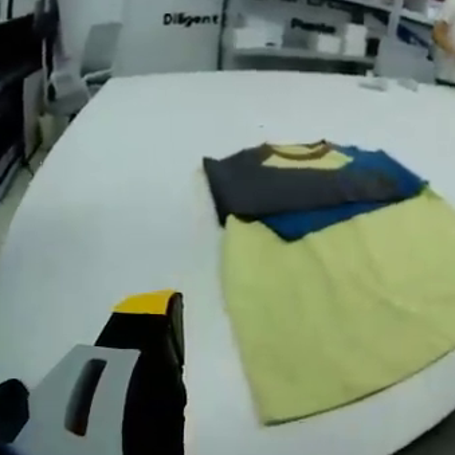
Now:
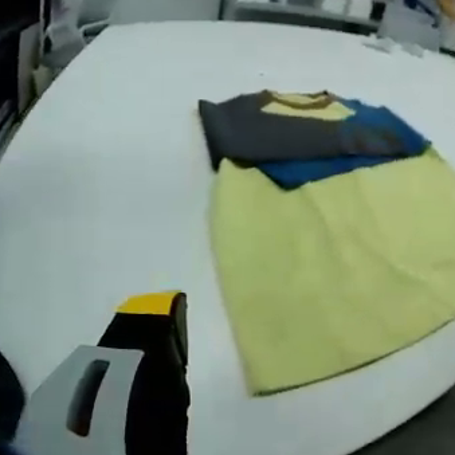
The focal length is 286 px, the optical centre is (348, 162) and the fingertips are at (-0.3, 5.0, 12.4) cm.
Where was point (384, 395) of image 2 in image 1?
[385, 422]
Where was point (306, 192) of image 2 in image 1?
[308, 242]
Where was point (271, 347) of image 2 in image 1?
[279, 383]
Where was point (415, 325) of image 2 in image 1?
[415, 357]
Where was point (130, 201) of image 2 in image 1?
[144, 257]
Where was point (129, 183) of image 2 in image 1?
[142, 239]
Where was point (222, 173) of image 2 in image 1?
[228, 229]
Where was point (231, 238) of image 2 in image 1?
[240, 288]
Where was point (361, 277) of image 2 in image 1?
[363, 317]
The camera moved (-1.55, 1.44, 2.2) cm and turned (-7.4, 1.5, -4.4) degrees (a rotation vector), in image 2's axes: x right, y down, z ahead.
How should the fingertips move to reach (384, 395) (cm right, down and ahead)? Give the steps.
Match in image 1: (385, 422)
Lens distortion: too large to triangulate
Estimated depth ≈ 15.4 cm
Right of the camera ≈ 2.6 cm
Down from the camera ≈ 16.8 cm
From the fingertips = (right, down, depth) − fingertips = (2.6, 16.8, 15.4) − (-0.3, 5.0, 12.4) = (2.9, 11.8, 3.0) cm
Would the fingertips close on that exact spot? no
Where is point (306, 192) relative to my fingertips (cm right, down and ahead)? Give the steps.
Match in image 1: (308, 242)
Lens distortion: small
Corrected for the turn = (308, 242) rotated by (7.4, -1.5, 4.4) degrees = (297, 200)
Shift in x = 297 − 306 = -9 px, too small to triangulate
Estimated depth ≈ 30.7 cm
Right of the camera = (x − centre x) × depth ÷ focal length = (306 − 348) × 30.7 ÷ 286 = -4.5 cm
Down from the camera = (y − centre y) × depth ÷ focal length = (192 − 162) × 30.7 ÷ 286 = 3.2 cm
From the fingertips = (right, down, depth) − fingertips = (-4.5, 3.2, 30.7) − (-0.3, 5.0, 12.4) = (-4.2, -1.8, 18.3) cm
Would the fingertips close on that exact spot? no
